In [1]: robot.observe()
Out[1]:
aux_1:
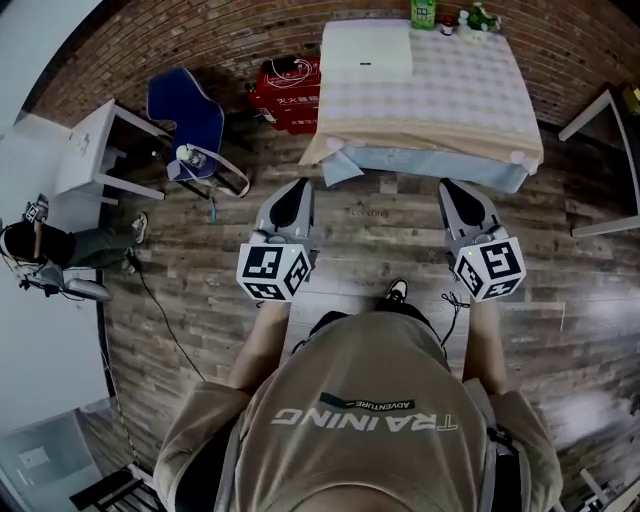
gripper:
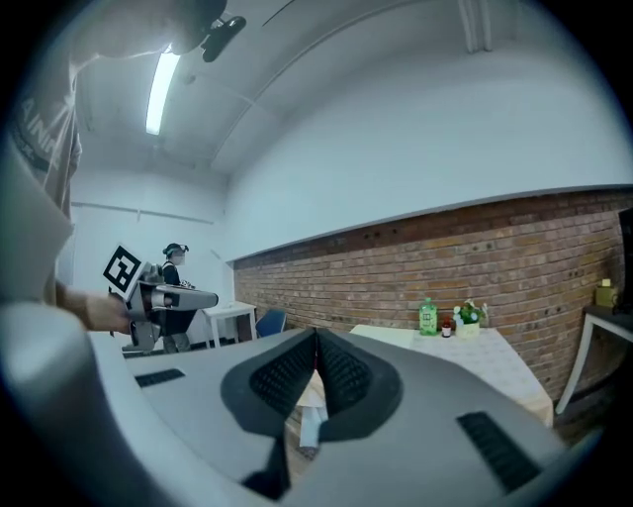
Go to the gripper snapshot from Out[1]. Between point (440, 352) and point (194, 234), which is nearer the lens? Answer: Point (440, 352)
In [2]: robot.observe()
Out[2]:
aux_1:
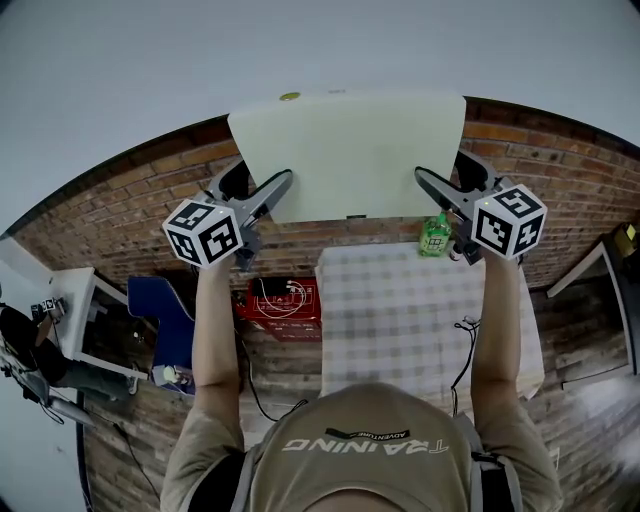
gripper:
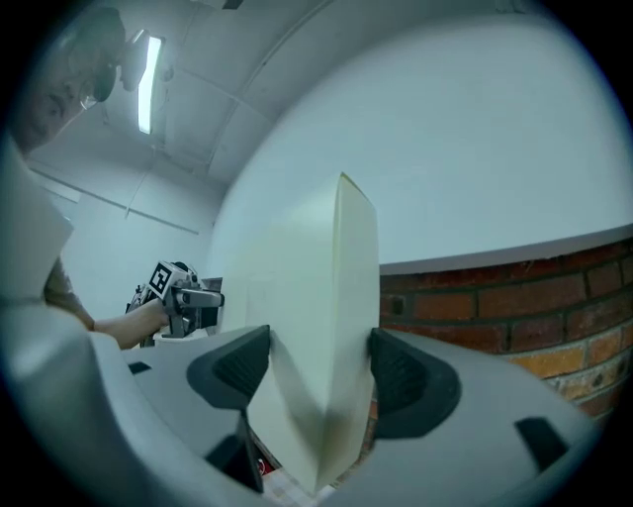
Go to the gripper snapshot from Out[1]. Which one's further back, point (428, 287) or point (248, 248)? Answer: Point (248, 248)
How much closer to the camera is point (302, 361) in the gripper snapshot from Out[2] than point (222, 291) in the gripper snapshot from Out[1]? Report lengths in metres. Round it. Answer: 2.2 m
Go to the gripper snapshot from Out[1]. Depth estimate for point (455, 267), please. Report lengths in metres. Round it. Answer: 0.6 m
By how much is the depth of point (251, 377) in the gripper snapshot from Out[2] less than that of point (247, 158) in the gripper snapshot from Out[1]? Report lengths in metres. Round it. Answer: 2.1 m
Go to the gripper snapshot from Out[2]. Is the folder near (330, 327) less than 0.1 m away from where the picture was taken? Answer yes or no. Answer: Yes
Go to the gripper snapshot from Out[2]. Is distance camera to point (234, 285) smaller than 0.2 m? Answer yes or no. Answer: Yes
